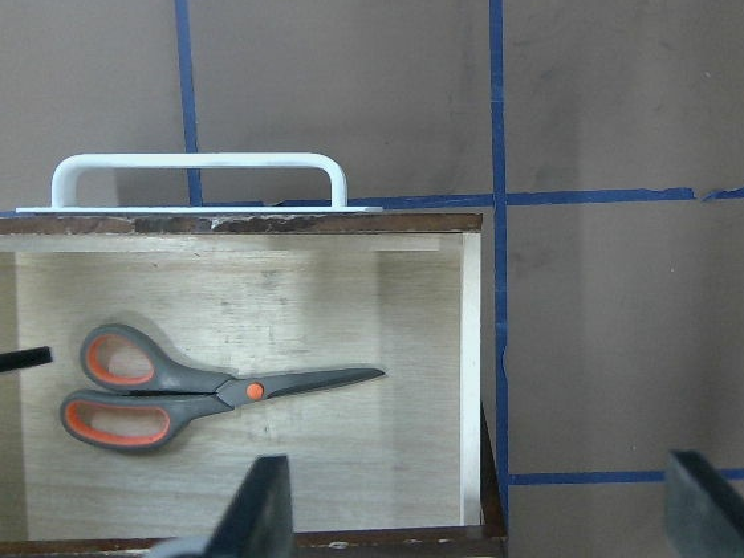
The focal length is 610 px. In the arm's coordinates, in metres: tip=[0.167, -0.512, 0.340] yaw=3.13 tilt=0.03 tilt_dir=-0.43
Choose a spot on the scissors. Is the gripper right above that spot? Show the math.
Scissors: pixel (163, 398)
Where the gripper would land: (459, 318)
Offset right in the picture ≈ -0.184 m
Offset up in the picture ≈ -0.055 m
Picture right, in the arm's axes = (cos(yaw), sin(yaw)) = (cos(3.13), sin(3.13)) = (-1.000, 0.012)
Picture up, in the arm's axes = (-sin(yaw), cos(yaw)) = (-0.012, -1.000)
Move = offset right * picture right + offset up * picture up = -0.184 * (-1.000, 0.012) + (-0.055) * (-0.012, -1.000) = (0.185, 0.053) m
Target = tip + move = (0.167, -0.512) + (0.185, 0.053) = (0.352, -0.459) m
Distance to move = sqrt(0.185^2 + 0.053^2) = 0.192 m
Lined up (within 0.02 m)? 0.192 >= 0.02, so no
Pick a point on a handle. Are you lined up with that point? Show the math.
Handle: pixel (110, 342)
Where the gripper would land: (459, 318)
Offset right in the picture ≈ -0.219 m
Offset up in the picture ≈ -0.021 m
Picture right, in the arm's axes = (cos(yaw), sin(yaw)) = (cos(3.13), sin(3.13)) = (-1.000, 0.012)
Picture up, in the arm's axes = (-sin(yaw), cos(yaw)) = (-0.012, -1.000)
Move = offset right * picture right + offset up * picture up = -0.219 * (-1.000, 0.012) + (-0.021) * (-0.012, -1.000) = (0.219, 0.018) m
Target = tip + move = (0.167, -0.512) + (0.219, 0.018) = (0.386, -0.494) m
Distance to move = sqrt(0.219^2 + 0.018^2) = 0.220 m
Lined up (within 0.02 m)? 0.220 >= 0.02, so no
